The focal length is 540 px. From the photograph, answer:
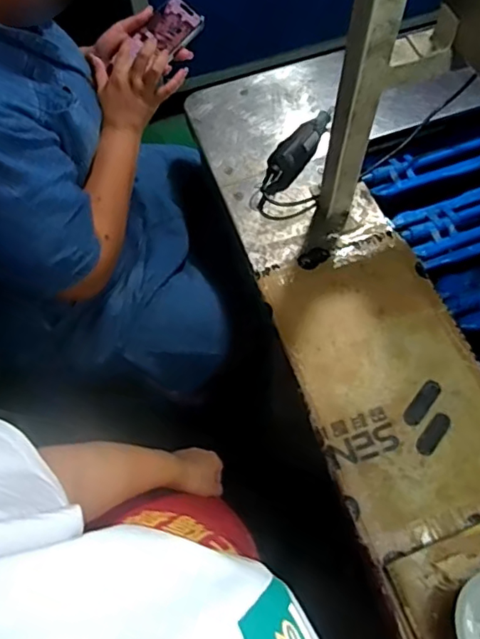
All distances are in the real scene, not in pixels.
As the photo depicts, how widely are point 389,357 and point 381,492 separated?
0.593ft

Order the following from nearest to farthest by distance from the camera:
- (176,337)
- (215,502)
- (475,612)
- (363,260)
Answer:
(475,612), (215,502), (363,260), (176,337)

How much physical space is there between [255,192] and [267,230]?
0.083 m

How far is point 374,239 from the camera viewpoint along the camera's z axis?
2.872ft

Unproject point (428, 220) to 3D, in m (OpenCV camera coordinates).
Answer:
(0.329, -0.175, 0.944)

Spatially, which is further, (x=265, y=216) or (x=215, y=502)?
(x=265, y=216)

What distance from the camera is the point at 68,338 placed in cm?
89.7

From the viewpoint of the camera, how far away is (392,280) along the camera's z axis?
32.83 inches

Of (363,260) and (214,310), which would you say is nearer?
(363,260)

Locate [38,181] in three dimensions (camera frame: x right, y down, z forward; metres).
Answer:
(-0.218, -0.151, 0.574)

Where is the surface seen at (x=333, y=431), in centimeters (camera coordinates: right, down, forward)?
(12.4, 14.6, 74.3)

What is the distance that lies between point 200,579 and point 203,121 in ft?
2.856

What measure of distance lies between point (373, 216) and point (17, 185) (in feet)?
1.871

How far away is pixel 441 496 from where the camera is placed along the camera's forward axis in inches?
27.78

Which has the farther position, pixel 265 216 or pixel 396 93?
pixel 396 93

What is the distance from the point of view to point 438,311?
0.802 m

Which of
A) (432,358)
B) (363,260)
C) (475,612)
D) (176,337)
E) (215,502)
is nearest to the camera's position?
(475,612)

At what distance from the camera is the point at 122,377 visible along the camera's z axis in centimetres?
110.6

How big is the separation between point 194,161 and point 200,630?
1.021 meters

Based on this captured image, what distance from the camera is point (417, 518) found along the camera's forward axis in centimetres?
69.7

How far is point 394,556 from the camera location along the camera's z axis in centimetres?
68.0

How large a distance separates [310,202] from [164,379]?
400mm

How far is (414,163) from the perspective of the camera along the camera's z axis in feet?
3.291
